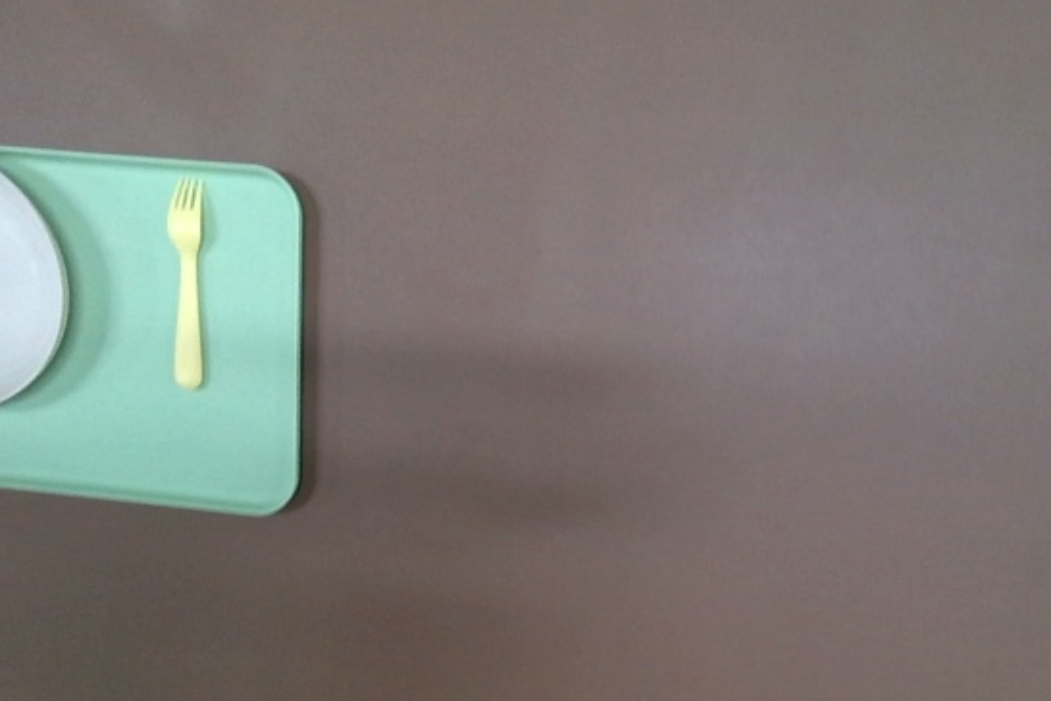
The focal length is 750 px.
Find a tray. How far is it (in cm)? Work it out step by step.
Position in the image: (104, 426)
Edges: (138, 502), (143, 159)
Size in the image = sqrt((143 - 138)**2 + (502 - 159)**2) = 343 px
Physical size ~ 26.9 cm
Distance from the camera = focal length * physical size / size in the image = 750 * 26.9 / 343 = 58.8 cm
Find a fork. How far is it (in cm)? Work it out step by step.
Position in the image: (189, 191)
Edges: (185, 180), (185, 388)
Size in the image = 388 - 180 = 208 px
Physical size ~ 15.7 cm
Distance from the camera = focal length * physical size / size in the image = 750 * 15.7 / 208 = 56.6 cm
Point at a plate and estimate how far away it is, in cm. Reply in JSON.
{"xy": [24, 268], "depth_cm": 57.3}
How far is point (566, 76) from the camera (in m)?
0.520
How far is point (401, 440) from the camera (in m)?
0.581
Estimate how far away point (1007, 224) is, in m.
0.510
